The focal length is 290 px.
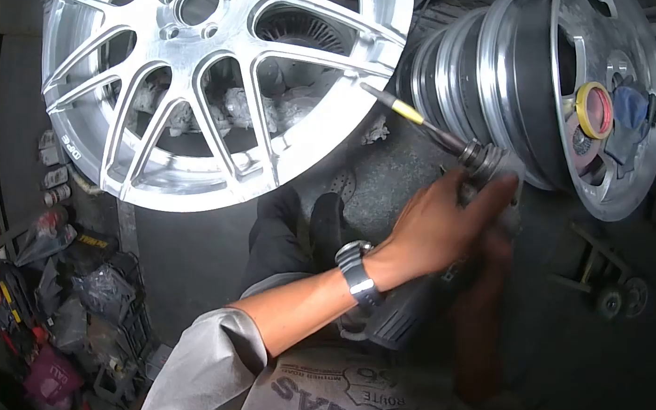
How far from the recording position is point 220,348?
0.722 feet

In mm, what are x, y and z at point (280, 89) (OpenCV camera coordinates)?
(-148, -359, 840)

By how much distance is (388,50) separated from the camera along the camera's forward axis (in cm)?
27.9

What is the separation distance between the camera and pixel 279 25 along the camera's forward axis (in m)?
0.71

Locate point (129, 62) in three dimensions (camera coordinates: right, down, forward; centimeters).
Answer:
(-27.5, -19.3, 29.1)

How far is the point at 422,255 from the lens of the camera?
0.24 meters

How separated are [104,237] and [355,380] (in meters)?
1.55

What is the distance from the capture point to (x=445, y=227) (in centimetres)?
24.1

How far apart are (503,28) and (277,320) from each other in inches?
24.01

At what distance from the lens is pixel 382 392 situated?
24.2 cm

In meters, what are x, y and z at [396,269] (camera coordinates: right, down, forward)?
(0.061, 0.059, 0.250)

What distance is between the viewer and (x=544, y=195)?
1151 mm

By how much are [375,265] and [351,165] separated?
91.1 centimetres

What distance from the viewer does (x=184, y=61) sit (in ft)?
1.01

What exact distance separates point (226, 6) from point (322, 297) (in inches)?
14.95

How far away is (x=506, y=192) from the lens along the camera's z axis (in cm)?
22.3

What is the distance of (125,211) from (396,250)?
1440 millimetres

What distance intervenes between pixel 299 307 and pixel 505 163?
0.24m
